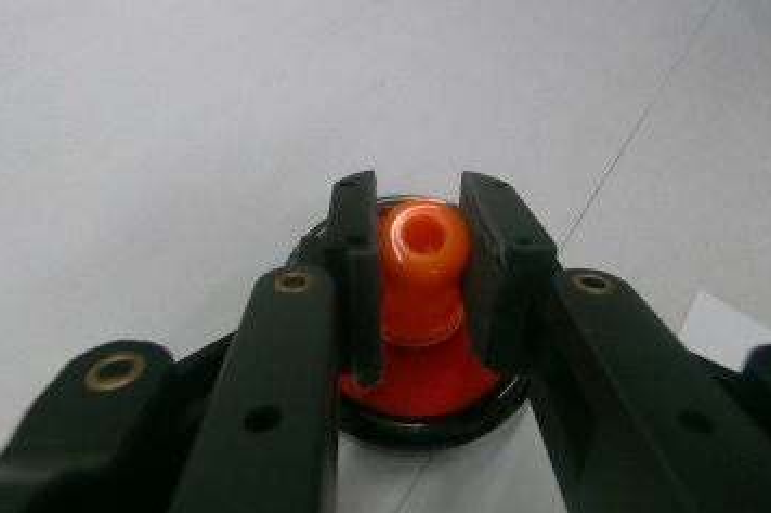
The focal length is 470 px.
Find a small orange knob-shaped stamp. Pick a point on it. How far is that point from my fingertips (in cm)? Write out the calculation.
Where the fingertips would meet: at (406, 239), depth ≈ 10.8 cm
Small orange knob-shaped stamp: at (421, 228), depth ≈ 9.6 cm
Ahead = object depth - fingertip depth = 9.6 - 10.8 = -1.2 cm
Right of the fingertips ≈ 0.3 cm
Down from the fingertips ≈ -0.2 cm
Total distance = √(ahead² + right² + down²) = √((-1.2)² + 0.3² + (-0.2)²) = 1.3 cm
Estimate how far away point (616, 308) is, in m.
0.067
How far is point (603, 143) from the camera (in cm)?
16.5
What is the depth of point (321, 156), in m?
0.155
